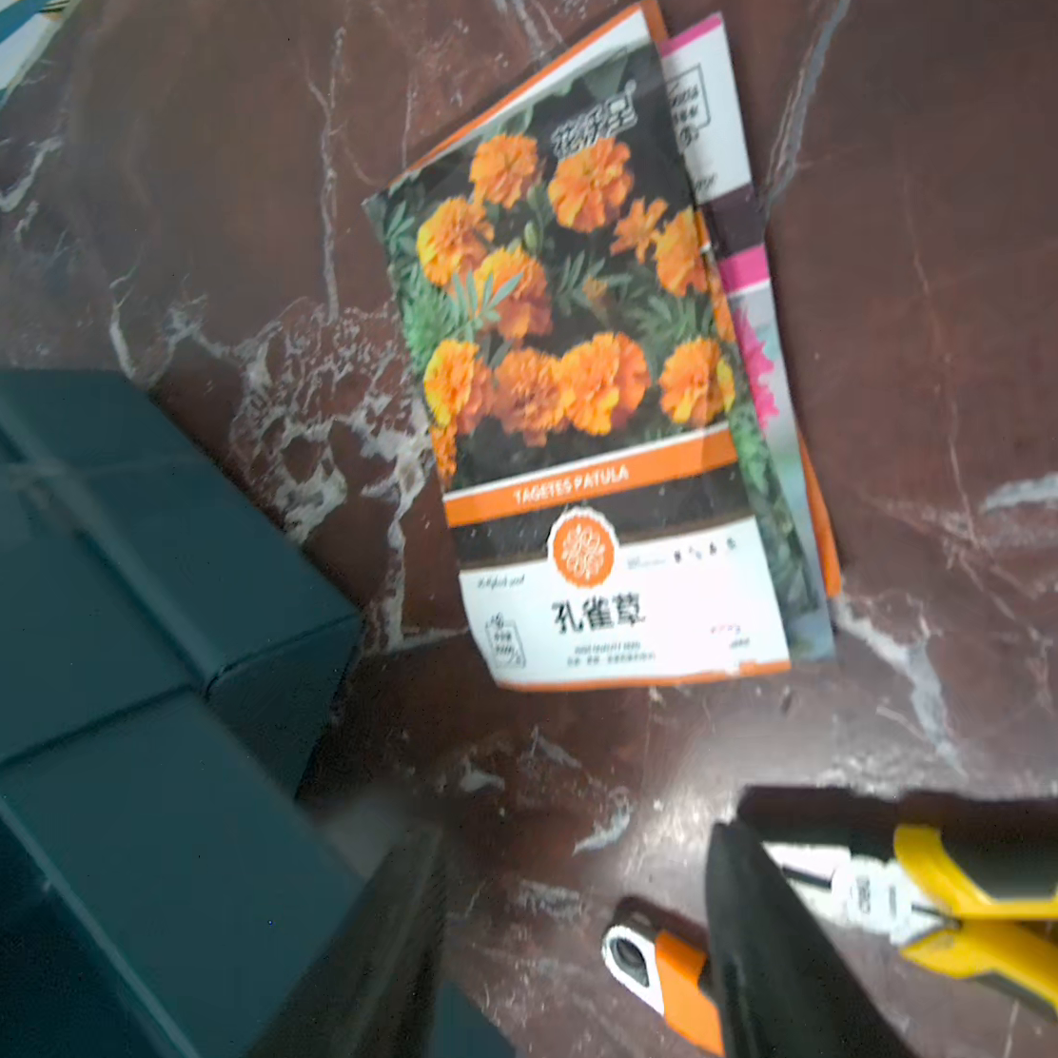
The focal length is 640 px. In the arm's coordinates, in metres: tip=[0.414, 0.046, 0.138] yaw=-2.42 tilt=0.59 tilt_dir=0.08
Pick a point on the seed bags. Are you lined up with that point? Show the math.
Seed bags: pixel (593, 377)
Where the gripper would land: (751, 635)
Offset right in the picture ≈ -0.051 m
Offset up in the picture ≈ 0.072 m
Picture right, in the arm's axes = (cos(yaw), sin(yaw)) = (cos(-2.42), sin(-2.42)) = (-0.751, -0.661)
Picture up, in the arm's axes = (-sin(yaw), cos(yaw)) = (0.661, -0.751)
Move = offset right · picture right + offset up · picture up = -0.051 · (-0.751, -0.661) + 0.072 · (0.661, -0.751) = (0.086, -0.020) m
New position = tip + move = (0.414, 0.046) + (0.086, -0.020) = (0.500, 0.026) m
Distance to move = √(0.086² + (-0.020)²) = 0.088 m
Lined up (within 0.02 m)? 0.088 ≥ 0.02, so no
